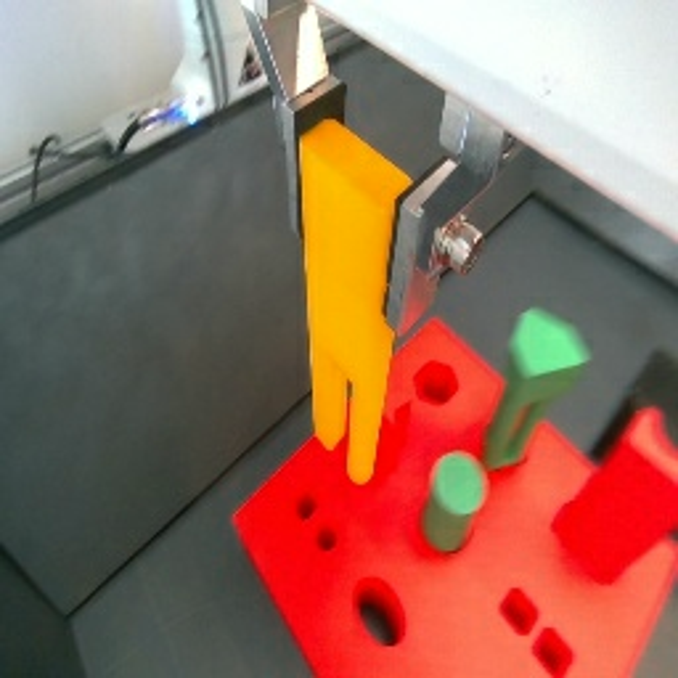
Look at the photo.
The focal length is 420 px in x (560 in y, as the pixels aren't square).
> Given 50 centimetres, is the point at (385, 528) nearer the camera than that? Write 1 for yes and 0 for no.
1
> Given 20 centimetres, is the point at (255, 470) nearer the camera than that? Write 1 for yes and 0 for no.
0
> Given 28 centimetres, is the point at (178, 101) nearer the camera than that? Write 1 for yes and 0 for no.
0
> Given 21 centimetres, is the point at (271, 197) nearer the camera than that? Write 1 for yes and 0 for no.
0
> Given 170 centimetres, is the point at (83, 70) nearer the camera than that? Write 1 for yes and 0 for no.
1
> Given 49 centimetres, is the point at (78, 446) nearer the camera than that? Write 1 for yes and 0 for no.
1
